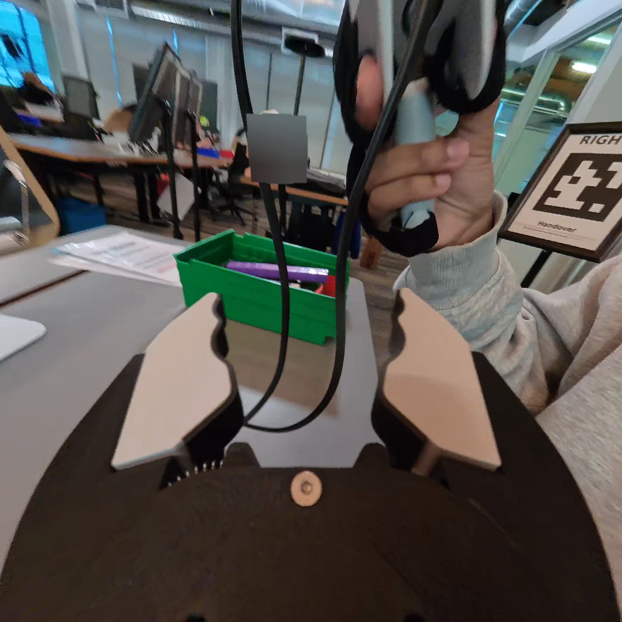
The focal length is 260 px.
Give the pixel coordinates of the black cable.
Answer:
(339,303)

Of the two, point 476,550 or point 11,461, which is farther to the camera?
point 11,461

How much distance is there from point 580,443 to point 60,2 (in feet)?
28.678

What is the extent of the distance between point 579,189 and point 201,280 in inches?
35.75

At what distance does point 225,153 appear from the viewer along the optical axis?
14.742 ft

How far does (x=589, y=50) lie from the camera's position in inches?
102.43

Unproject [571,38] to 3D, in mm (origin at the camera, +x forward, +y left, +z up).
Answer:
(2413, -2407, 2523)

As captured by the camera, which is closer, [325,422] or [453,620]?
[453,620]

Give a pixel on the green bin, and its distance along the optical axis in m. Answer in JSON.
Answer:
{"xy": [262, 303], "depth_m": 0.432}

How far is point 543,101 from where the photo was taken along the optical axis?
128.14 inches

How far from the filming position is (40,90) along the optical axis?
147.31 inches

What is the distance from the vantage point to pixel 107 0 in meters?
4.798

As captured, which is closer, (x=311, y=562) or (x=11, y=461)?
(x=311, y=562)

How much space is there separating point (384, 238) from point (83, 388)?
1.199ft

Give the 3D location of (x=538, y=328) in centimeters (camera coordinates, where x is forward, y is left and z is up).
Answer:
(31.1, -27.1, -2.1)

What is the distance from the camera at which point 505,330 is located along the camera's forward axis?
0.268 metres

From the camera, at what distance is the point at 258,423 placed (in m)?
0.306

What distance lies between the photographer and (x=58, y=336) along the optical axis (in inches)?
14.30
